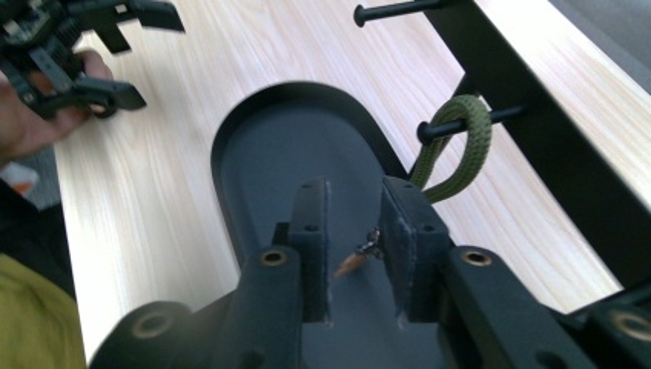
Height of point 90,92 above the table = 4 inches
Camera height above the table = 11 inches
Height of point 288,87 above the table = 1 inch
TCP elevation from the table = 7 inches
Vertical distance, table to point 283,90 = 1 inch
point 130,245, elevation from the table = 0 inches
